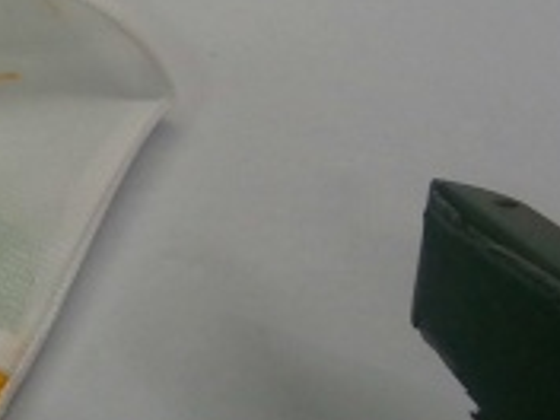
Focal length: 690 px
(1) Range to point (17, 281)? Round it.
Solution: 5 inches
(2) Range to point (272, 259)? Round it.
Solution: 6 inches
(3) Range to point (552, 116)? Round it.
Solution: 7 inches
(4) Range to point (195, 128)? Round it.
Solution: 6 inches
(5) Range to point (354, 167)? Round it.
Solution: 6 inches
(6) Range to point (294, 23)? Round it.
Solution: 7 inches
